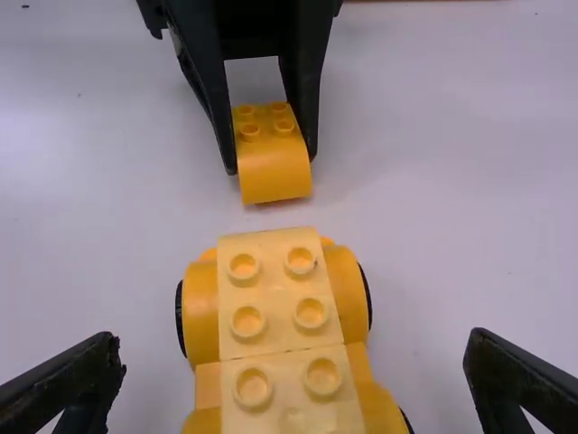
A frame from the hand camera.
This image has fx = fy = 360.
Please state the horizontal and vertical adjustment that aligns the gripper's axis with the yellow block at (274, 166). Left by 0.8 centimeters, up by 2.6 centimeters.
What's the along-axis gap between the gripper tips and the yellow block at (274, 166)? ~8.1 centimeters.
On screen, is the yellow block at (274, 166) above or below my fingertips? Above.
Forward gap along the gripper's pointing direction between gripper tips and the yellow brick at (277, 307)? ~0.6 centimeters.
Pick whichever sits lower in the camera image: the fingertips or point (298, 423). Point (298, 423).
